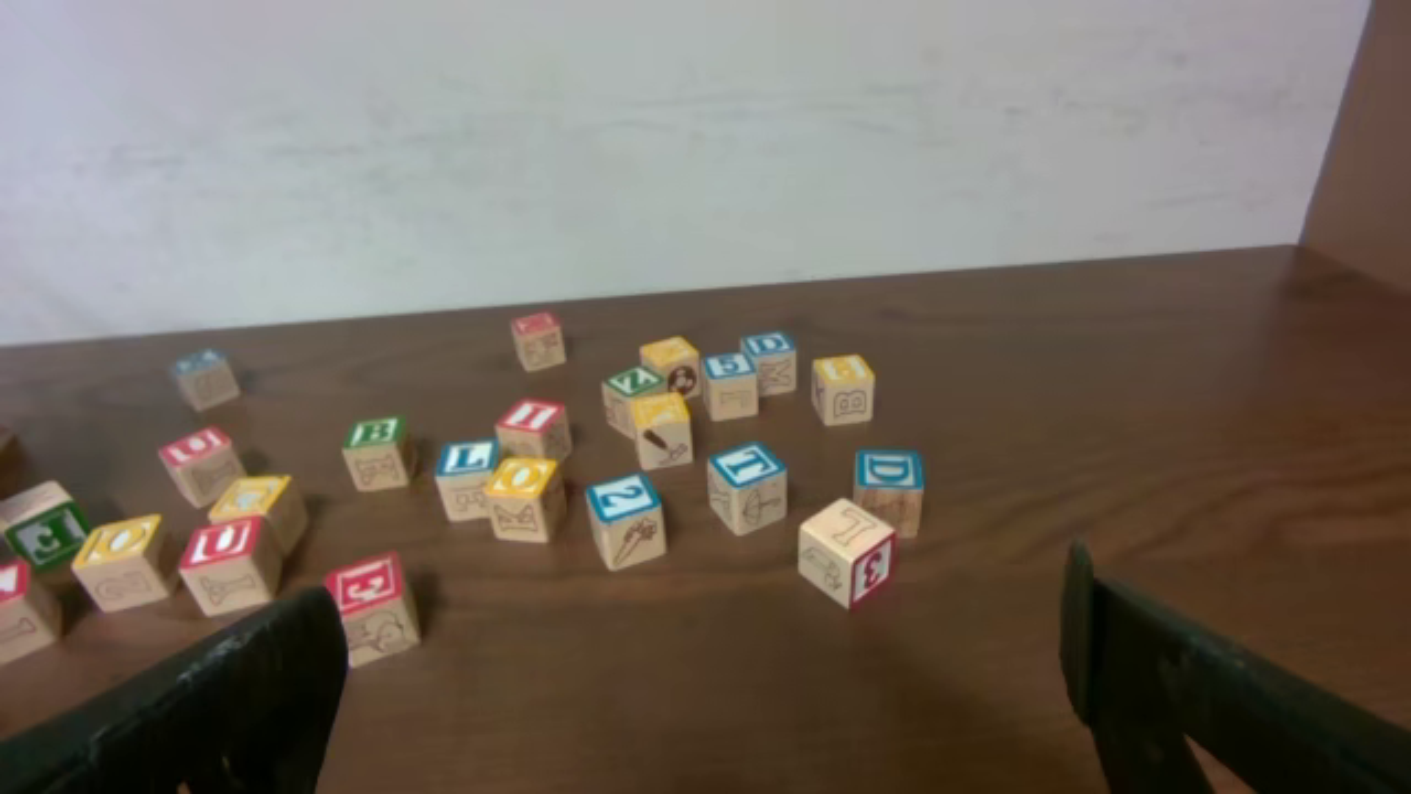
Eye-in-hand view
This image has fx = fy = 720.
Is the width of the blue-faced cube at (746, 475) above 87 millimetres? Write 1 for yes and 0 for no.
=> 0
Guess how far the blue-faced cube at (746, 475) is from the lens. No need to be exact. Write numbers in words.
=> Three hundred forty-six millimetres.
